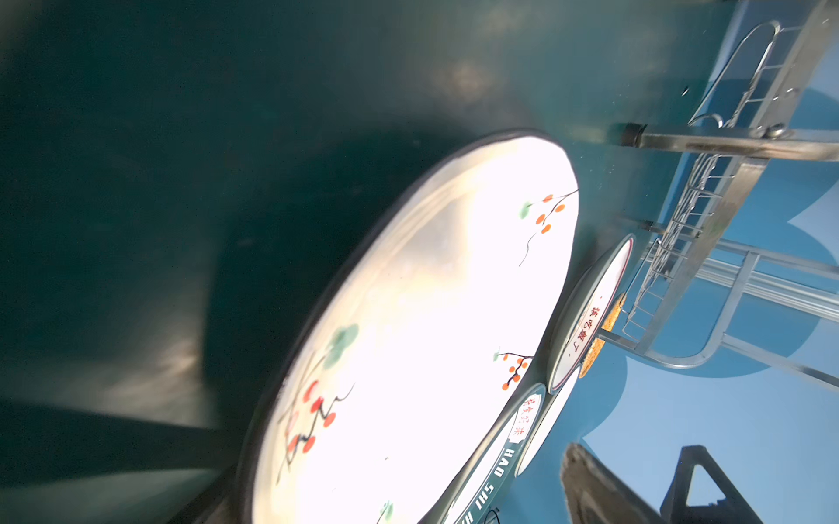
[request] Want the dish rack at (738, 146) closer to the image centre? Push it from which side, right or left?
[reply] right
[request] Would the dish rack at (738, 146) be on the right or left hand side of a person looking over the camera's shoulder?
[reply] right
